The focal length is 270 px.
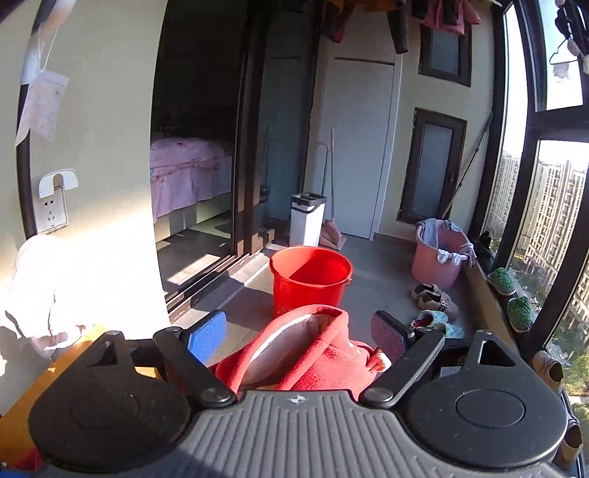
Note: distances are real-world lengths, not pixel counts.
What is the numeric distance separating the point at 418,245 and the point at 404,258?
0.296 meters

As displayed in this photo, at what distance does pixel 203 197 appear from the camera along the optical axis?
1975 mm

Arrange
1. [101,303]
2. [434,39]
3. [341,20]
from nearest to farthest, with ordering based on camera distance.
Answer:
[101,303] < [341,20] < [434,39]

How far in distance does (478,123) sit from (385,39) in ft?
3.179

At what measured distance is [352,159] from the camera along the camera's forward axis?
2077 mm

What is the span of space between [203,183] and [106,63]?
1489 millimetres

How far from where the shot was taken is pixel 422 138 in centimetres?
184.3

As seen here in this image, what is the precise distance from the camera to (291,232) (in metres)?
1.902

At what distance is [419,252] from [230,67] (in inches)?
66.39

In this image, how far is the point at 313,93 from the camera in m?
1.973

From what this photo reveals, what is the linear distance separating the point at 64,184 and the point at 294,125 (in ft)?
6.391

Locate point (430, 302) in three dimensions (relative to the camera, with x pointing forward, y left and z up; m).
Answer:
(1.350, -0.725, -0.283)

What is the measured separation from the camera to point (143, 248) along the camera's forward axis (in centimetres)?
77.9

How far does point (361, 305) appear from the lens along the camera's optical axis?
141.8 centimetres

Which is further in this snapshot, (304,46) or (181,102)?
(304,46)

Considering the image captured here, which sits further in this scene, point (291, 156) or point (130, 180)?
point (291, 156)

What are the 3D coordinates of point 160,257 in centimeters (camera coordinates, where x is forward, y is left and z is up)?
(160.3, 86.1, -4.7)

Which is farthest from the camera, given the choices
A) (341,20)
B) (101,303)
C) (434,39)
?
(434,39)

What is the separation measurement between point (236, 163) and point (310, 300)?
85.6 cm

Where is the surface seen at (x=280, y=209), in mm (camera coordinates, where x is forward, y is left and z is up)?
(2350, 135, 356)

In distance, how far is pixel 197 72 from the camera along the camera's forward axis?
1422 millimetres

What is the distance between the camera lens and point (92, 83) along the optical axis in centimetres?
44.2

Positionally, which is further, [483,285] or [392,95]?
[392,95]
